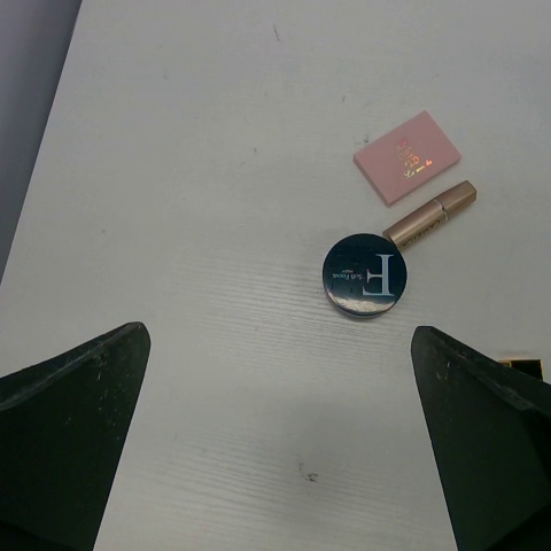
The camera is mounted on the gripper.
From the camera's view, if a tape measure were pulled out from the gripper to reach the round blue compact seen at <364, 276>, which way would it extend, right or left? Right
Compared with panning right, does panning the camera left carry less or more chance of the pink palette seen at <408, 156> blocking the middle of the view? Less
